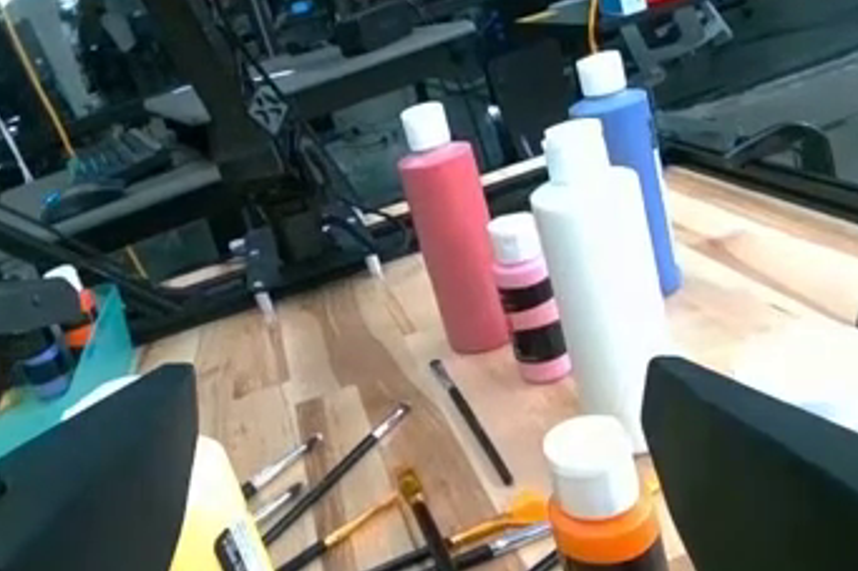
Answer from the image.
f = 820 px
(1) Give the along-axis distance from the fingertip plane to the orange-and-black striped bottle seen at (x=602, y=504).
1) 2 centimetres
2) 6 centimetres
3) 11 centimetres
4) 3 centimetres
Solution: 3) 11 centimetres
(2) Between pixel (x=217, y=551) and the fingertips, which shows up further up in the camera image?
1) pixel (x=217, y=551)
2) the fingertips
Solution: 2) the fingertips
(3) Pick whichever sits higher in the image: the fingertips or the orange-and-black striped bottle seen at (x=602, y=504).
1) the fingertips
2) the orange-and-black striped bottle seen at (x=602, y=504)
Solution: 1) the fingertips
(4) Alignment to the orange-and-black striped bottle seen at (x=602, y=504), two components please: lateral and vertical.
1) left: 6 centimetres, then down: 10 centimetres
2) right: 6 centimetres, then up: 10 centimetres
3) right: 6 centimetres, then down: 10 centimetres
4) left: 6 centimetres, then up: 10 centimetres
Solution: 3) right: 6 centimetres, then down: 10 centimetres
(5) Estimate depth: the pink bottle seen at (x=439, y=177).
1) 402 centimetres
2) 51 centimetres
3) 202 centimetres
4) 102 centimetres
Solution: 2) 51 centimetres
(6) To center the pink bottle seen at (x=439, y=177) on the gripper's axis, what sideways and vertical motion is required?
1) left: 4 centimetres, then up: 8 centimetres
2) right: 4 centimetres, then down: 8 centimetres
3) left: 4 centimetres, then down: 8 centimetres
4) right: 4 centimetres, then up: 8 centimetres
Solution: 2) right: 4 centimetres, then down: 8 centimetres
